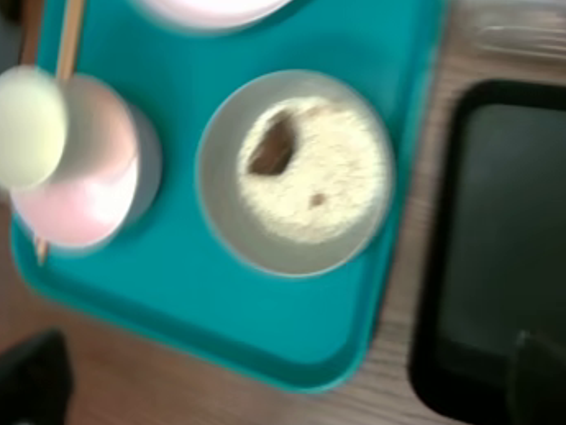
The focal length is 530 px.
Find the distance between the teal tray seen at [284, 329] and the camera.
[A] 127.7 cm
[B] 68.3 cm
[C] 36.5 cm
C

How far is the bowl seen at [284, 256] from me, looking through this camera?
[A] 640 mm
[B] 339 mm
B

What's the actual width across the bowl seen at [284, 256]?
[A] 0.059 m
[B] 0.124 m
B

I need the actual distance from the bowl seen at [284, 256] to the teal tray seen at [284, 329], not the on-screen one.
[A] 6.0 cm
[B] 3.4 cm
A

